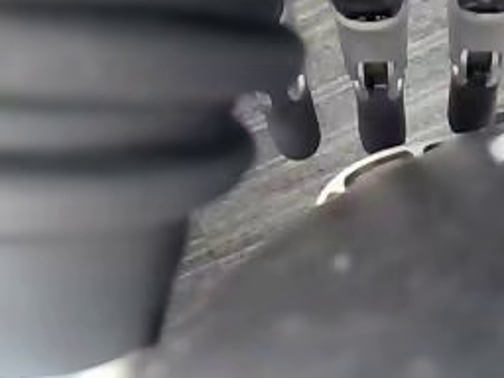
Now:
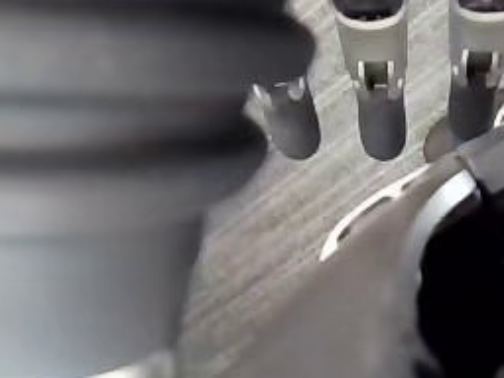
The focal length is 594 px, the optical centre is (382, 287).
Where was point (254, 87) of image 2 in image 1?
on the gripper
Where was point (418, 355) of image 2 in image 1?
moved
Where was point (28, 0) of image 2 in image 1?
on the gripper
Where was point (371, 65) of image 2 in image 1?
on the gripper
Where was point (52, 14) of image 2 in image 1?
on the gripper
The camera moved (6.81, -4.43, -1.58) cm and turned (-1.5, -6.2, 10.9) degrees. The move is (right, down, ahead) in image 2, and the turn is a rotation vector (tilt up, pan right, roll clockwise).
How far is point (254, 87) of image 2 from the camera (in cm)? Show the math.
Match in image 1: it moves with the camera, so can't triangulate
Estimated depth ≈ 4.9 cm
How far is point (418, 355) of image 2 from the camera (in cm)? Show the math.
Match in image 1: it moved, so can't triangulate
Estimated depth ≈ 5.8 cm
